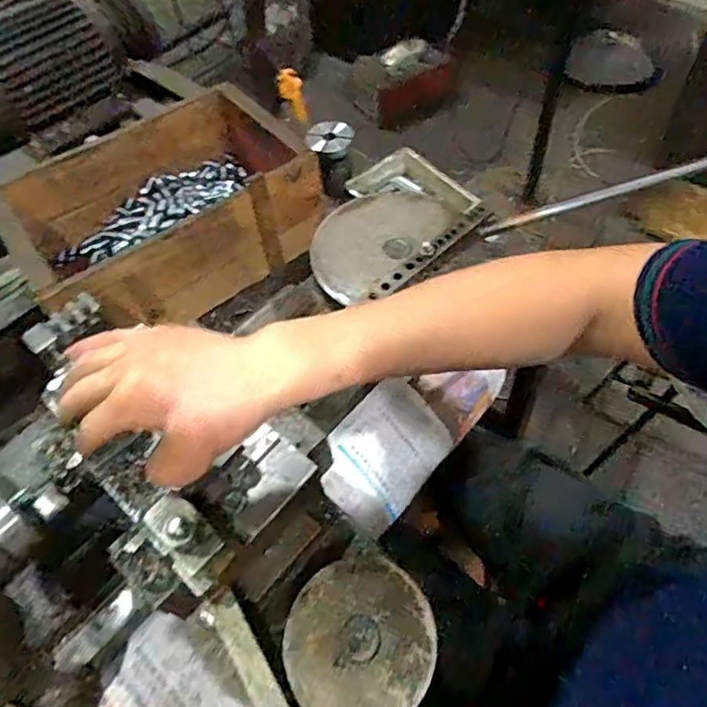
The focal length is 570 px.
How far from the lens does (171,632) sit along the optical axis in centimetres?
55.6

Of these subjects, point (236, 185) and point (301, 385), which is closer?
point (301, 385)

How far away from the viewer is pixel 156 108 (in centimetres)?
119.8

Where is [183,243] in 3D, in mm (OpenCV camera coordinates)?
(-197, -131, 663)

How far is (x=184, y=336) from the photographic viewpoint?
346 millimetres

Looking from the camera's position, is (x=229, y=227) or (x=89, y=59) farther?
(x=89, y=59)

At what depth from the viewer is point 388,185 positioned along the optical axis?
0.842 m

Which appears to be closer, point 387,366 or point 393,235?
point 387,366

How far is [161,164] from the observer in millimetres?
834

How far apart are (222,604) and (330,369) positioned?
19.1 centimetres

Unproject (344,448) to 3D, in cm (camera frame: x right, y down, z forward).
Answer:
(-0.7, 9.8, 62.8)

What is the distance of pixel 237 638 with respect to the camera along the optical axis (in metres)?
0.406

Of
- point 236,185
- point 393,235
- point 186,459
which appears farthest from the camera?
point 236,185

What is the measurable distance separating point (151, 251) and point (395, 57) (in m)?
1.936

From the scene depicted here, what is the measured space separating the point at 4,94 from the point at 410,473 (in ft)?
2.535

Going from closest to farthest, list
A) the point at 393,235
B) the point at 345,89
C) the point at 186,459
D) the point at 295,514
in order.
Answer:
the point at 186,459 → the point at 295,514 → the point at 393,235 → the point at 345,89

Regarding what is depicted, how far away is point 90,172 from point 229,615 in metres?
0.645

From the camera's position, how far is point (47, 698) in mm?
440

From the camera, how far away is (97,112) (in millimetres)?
906

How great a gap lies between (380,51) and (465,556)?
2.143m

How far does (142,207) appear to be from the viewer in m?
0.816

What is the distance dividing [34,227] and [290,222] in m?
0.355

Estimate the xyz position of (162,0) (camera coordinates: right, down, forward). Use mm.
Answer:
(-765, -1426, 2178)
